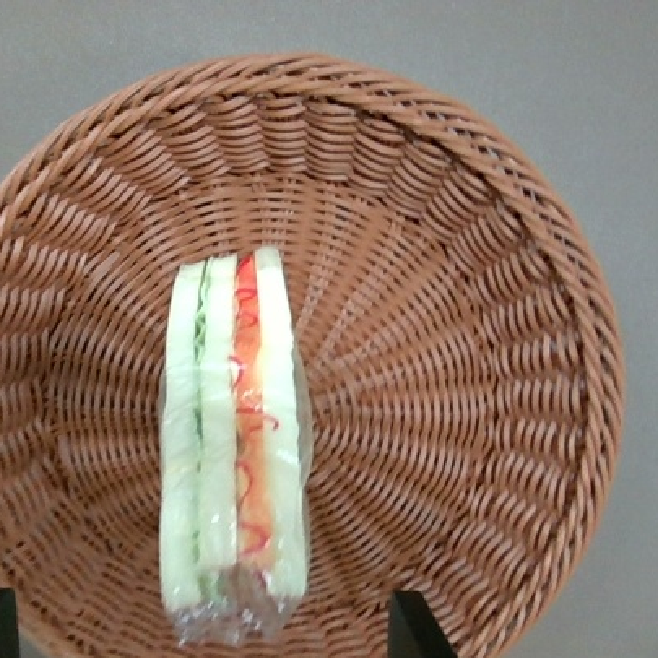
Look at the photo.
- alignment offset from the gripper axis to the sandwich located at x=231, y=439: 5 mm right / 29 mm up
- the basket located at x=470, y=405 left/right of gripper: Right
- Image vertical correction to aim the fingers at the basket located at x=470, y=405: Up
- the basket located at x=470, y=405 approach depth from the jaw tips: 142 mm
